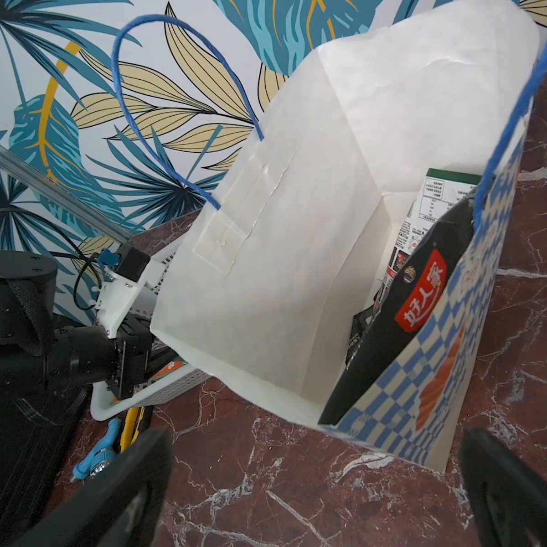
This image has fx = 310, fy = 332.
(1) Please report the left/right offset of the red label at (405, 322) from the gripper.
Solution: About 1.9 inches to the right, I think.
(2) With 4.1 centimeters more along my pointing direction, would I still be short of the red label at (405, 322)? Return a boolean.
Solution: True
